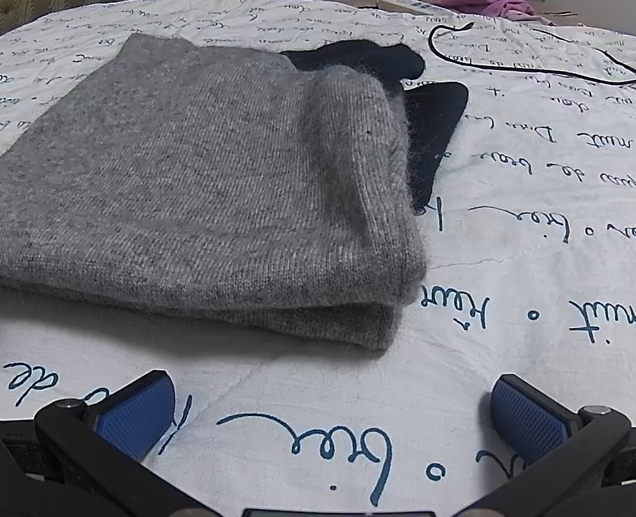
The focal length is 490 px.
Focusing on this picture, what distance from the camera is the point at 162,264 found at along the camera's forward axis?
0.487 ft

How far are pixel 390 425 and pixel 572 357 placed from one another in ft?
0.229

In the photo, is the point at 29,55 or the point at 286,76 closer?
the point at 286,76

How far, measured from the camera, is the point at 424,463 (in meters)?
0.121

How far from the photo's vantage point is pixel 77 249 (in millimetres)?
150

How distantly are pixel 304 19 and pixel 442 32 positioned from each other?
0.189 m

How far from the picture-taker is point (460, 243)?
0.204 meters

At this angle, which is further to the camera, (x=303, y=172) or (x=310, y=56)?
(x=310, y=56)

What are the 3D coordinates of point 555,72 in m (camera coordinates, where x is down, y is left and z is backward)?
(-0.202, -0.255, -0.461)

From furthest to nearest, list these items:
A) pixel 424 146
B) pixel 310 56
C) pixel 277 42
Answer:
pixel 277 42 → pixel 310 56 → pixel 424 146

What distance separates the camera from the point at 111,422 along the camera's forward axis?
0.298ft

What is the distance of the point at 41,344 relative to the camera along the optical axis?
15.1 centimetres

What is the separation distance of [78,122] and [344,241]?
0.567ft

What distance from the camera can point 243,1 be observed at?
720mm

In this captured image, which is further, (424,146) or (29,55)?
(29,55)

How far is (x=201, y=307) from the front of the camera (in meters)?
0.143

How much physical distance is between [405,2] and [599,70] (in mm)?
601

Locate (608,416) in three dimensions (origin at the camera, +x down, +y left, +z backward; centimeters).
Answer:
(3.0, -5.5, -7.7)

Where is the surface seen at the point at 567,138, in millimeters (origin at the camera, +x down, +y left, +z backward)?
(-87, -178, -312)

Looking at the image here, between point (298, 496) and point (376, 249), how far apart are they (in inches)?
2.68

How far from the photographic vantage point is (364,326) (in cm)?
14.7

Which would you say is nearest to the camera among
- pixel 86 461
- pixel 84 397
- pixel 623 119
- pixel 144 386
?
pixel 86 461

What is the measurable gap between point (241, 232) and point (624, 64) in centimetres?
63.2
